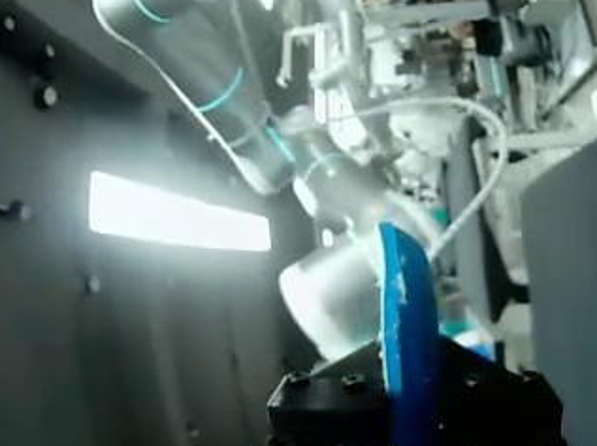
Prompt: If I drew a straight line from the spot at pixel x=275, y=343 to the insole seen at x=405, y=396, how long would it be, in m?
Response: 5.285 m

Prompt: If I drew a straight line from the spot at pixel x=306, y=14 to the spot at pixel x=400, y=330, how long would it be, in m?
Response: 5.719 m

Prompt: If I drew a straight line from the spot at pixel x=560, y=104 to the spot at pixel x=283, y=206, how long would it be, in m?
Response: 3.759 m

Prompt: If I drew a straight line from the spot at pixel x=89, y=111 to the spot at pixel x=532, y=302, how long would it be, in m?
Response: 2.809 m

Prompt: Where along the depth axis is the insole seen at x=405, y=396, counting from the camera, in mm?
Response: 79 mm

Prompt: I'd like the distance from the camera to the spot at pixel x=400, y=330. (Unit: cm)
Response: 8.8 cm

